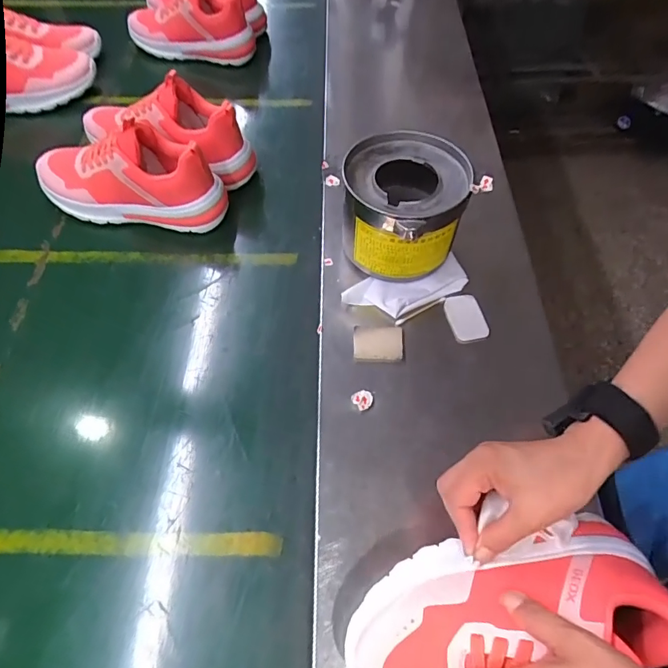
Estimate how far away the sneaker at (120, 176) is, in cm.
60.0
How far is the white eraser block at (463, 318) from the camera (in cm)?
52.6
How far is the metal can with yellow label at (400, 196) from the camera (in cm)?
53.9
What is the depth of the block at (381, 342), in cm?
51.0
